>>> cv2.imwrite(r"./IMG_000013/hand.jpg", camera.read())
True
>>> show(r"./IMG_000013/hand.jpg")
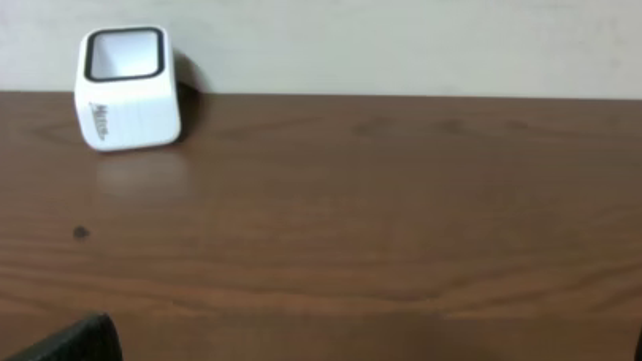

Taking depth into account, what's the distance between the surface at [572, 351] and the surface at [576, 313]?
around 1.2 in
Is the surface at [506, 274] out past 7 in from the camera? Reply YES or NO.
YES
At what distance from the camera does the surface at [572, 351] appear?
around 11.1 in
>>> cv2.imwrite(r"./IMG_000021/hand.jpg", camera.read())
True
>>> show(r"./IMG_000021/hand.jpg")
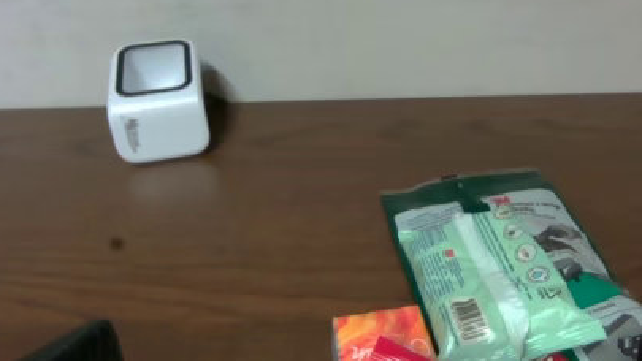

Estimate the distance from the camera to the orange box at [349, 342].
around 10.6 in
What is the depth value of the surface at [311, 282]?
around 13.9 in
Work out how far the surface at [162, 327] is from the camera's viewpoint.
around 13.2 in
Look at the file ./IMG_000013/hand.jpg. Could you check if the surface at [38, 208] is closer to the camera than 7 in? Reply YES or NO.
NO
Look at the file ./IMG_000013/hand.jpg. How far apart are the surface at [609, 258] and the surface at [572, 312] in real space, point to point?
around 2.6 in
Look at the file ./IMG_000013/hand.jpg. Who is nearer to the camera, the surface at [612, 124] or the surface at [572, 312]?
the surface at [572, 312]
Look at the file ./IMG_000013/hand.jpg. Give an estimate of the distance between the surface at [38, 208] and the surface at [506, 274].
around 14.4 in
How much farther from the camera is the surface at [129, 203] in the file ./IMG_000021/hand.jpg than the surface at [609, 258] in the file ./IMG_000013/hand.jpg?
4.6 in
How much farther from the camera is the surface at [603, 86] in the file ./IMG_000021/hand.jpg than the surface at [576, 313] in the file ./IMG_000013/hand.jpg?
10.5 in
